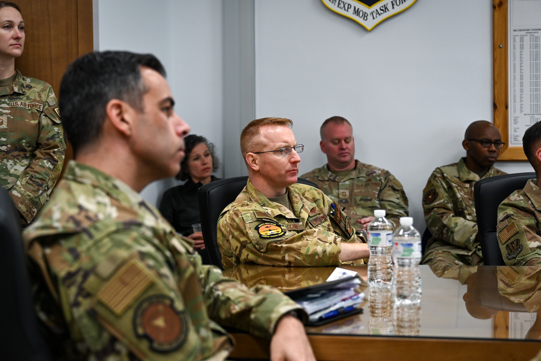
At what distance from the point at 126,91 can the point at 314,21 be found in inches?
132

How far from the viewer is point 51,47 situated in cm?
294

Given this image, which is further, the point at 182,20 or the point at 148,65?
the point at 182,20

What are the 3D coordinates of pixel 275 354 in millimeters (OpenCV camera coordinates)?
(9, 348, 1016)

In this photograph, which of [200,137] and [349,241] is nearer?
[349,241]

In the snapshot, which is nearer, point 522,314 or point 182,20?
point 522,314

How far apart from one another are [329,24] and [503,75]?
1.37m

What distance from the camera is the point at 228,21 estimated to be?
4.11 m

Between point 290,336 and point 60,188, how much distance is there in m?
0.53

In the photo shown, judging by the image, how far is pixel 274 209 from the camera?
2.04 meters

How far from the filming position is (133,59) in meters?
1.00

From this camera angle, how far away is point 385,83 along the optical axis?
402 centimetres

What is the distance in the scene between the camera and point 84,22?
2.88 meters

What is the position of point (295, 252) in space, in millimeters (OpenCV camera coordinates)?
(87, 253, 1788)

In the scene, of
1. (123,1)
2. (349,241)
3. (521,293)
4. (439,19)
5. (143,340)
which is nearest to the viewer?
(143,340)

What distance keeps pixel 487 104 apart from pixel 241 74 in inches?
75.5

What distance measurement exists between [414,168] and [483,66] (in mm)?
918

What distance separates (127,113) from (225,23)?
3372mm

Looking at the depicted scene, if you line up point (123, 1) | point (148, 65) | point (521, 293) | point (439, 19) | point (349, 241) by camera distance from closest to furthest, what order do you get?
point (148, 65)
point (521, 293)
point (349, 241)
point (123, 1)
point (439, 19)

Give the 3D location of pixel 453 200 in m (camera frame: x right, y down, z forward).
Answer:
(1.28, 0.14, 3.58)

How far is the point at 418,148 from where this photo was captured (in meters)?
3.99

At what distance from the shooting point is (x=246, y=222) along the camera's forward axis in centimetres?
185

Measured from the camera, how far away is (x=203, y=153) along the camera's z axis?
3822 mm
